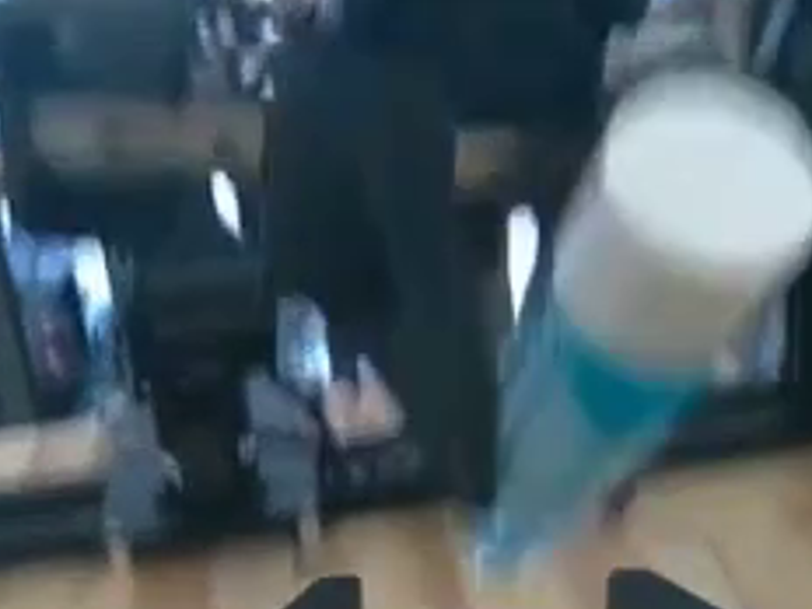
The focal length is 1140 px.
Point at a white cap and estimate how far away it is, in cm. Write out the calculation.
Location: (691, 222)
Edges: (588, 176), (796, 269)
Apparent size = sqrt((796 - 588)^2 + (269 - 176)^2) = 228 px
Physical size ≈ 2.3 cm
Depth = focal length * physical size / apparent size = 1140 * 2.3 / 228 = 11.5 cm
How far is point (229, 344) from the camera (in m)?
0.60
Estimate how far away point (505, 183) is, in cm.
22.5
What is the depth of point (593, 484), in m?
0.16
